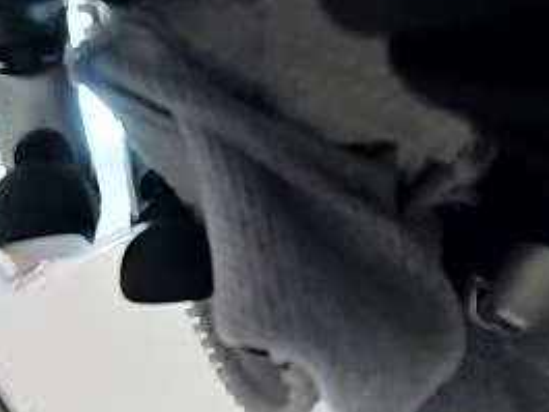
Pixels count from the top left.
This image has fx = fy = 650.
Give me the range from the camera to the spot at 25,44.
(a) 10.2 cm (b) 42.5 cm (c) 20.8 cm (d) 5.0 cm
(a) 10.2 cm

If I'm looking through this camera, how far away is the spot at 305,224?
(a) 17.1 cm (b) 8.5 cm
(b) 8.5 cm

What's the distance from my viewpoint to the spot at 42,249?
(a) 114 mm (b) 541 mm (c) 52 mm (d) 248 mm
(a) 114 mm

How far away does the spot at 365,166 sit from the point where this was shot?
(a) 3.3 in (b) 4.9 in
(a) 3.3 in

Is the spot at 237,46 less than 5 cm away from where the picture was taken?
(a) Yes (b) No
(b) No

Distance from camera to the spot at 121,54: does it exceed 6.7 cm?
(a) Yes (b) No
(a) Yes

